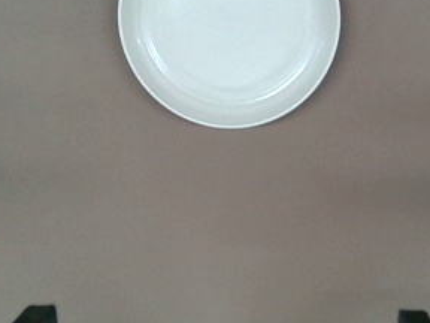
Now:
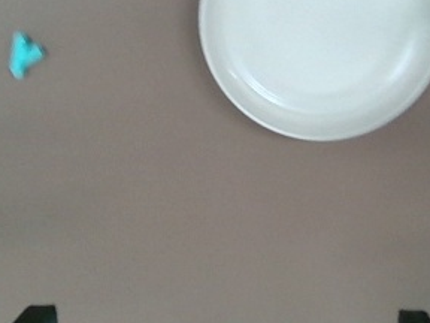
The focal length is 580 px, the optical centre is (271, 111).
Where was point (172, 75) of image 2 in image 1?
[89, 41]
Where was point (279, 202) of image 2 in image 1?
[166, 177]
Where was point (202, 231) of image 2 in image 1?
[90, 190]
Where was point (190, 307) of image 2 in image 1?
[66, 260]
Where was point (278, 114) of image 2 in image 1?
[176, 95]
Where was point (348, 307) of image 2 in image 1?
[212, 289]
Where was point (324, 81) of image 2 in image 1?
[223, 74]
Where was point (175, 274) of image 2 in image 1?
[58, 226]
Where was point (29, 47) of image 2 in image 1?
out of view
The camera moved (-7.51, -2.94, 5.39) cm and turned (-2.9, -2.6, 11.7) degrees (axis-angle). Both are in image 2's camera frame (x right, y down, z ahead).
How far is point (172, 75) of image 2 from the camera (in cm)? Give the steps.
Same point in image 1: (89, 41)
Lens distortion: small
Corrected for the turn = (89, 41) rotated by (2.9, 2.6, -11.7) degrees = (103, 48)
Parallax in x = 103 - 172 = -69 px
Pixels from centre = 103 - 271 = -168 px
Depth = (focal length * move right - pixels from centre * move ahead) / parallax = (580 * (-7.51) - (-168) * 5.39) / (-69) = (-4355.8 - (-905.52)) / (-69) = -3450.28 / (-69) = 50.0 cm
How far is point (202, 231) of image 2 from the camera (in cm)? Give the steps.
Same point in image 1: (90, 190)
Lens distortion: small
Corrected for the turn = (90, 190) rotated by (2.9, 2.6, -11.7) degrees = (136, 191)
Parallax in x = 136 - 202 = -66 px
Pixels from centre = 136 - 271 = -135 px
Depth = (focal length * move right - pixels from centre * move ahead) / parallax = (580 * (-7.51) - (-135) * 5.39) / (-66) = (-4355.8 - (-727.65)) / (-66) = -3628.15 / (-66) = 55.0 cm
